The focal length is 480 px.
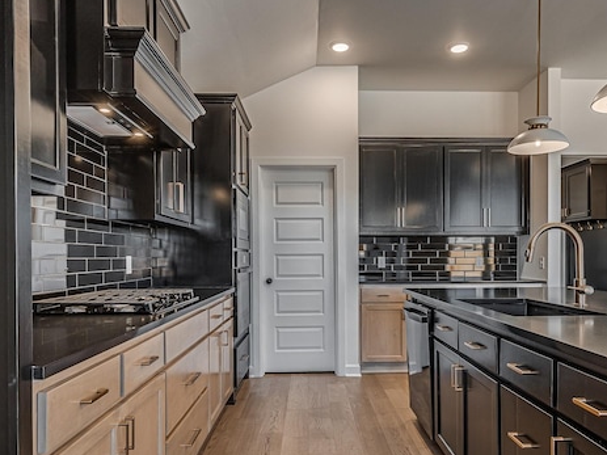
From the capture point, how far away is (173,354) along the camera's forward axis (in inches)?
77.1

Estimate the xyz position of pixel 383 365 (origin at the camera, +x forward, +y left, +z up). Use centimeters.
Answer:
(461, -78, -134)

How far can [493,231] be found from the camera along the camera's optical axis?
4.94 metres

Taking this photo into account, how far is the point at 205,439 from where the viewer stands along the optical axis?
2.59 m

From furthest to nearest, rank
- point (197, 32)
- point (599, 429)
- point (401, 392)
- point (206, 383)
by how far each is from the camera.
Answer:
point (401, 392), point (197, 32), point (206, 383), point (599, 429)

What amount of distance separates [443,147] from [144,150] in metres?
3.24

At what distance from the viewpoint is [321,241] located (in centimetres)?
471

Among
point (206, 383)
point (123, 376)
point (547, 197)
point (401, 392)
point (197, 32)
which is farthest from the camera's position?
point (547, 197)

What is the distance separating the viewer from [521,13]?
3.72 metres

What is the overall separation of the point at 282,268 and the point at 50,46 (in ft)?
11.0

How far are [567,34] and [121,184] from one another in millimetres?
3710

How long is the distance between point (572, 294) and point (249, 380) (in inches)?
107

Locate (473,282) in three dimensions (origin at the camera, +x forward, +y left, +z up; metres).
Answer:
(5.06, -1.79, -0.59)

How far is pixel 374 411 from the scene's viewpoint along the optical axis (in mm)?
3413

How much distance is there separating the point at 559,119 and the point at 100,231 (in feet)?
14.2

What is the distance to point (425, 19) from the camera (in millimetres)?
3785

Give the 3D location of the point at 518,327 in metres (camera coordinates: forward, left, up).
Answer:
(1.57, -0.70, -0.33)

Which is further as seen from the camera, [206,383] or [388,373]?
[388,373]

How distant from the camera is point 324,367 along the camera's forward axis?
4.60 meters

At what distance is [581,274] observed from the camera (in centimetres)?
238

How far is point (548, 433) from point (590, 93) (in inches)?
187

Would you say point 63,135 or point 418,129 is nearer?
point 63,135

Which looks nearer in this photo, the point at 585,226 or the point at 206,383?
the point at 206,383
